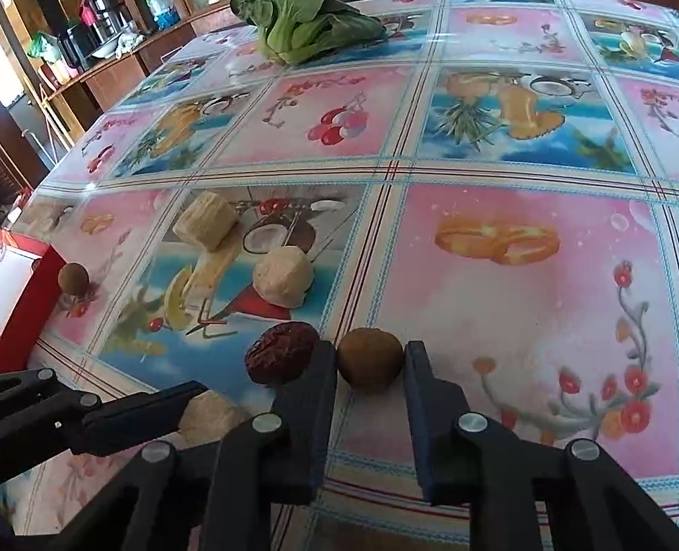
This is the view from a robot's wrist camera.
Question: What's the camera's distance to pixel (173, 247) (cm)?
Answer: Roughly 20.6 centimetres

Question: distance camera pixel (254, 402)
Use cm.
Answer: Roughly 13.6 centimetres

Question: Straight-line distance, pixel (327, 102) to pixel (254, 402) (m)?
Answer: Roughly 0.217 metres

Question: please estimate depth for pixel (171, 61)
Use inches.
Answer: Roughly 19.2 inches

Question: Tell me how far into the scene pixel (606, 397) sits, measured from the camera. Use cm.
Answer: Roughly 9.9 centimetres

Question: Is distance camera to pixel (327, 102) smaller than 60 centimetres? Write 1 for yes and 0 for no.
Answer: 1

